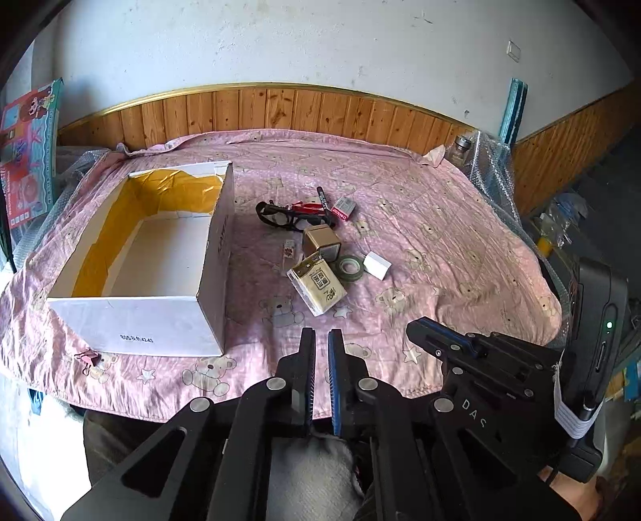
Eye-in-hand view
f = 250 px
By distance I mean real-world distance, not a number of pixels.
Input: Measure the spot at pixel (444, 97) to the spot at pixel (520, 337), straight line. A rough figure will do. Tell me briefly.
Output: About 89 centimetres apart.
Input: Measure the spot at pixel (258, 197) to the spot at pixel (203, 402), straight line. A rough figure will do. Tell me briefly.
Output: About 52 centimetres apart.
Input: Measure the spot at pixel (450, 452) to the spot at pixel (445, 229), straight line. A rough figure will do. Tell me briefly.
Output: About 60 centimetres apart.
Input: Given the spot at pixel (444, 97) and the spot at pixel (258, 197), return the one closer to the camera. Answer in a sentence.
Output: The spot at pixel (258, 197) is in front.
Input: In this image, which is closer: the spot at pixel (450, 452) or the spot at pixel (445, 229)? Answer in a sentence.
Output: The nearer one is the spot at pixel (450, 452).
